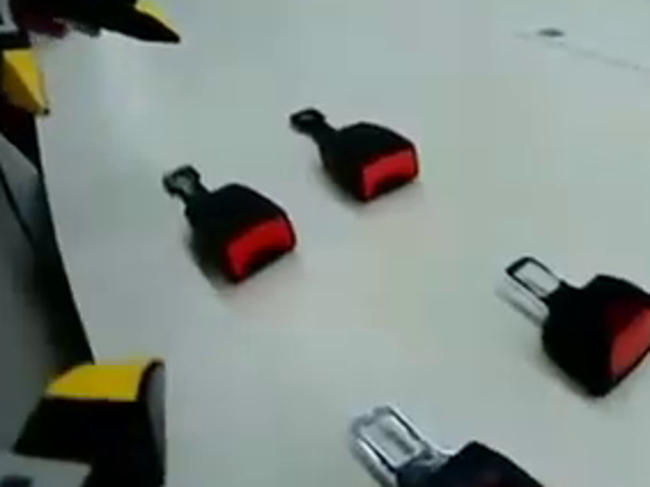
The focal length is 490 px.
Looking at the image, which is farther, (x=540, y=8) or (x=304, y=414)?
(x=540, y=8)

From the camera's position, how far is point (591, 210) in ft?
0.95

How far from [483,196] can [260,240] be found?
0.15 m

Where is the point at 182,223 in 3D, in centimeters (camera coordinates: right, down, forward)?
(-10.5, -1.2, 34.8)

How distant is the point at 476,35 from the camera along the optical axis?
0.56m

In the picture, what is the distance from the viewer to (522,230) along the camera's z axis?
0.941 ft

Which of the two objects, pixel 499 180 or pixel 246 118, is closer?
pixel 499 180

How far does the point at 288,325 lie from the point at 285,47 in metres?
0.47

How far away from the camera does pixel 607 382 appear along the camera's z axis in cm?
18.4

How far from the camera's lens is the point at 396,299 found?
0.872 feet

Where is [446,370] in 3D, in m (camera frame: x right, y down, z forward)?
(0.057, 0.063, 0.225)

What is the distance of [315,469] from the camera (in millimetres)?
199

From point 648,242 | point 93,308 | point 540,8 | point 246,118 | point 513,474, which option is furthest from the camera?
point 540,8

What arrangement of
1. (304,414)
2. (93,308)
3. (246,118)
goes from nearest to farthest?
(304,414), (93,308), (246,118)

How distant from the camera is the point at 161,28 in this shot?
328mm

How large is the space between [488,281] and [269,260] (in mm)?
132

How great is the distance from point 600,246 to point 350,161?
0.17 m

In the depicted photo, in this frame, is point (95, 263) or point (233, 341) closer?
point (233, 341)

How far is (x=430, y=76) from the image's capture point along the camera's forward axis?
0.48 m

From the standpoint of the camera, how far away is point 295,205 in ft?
1.13

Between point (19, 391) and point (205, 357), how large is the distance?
0.11 metres

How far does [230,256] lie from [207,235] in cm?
2.0

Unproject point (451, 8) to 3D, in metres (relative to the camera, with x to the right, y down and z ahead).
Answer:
(0.194, -0.370, 0.682)
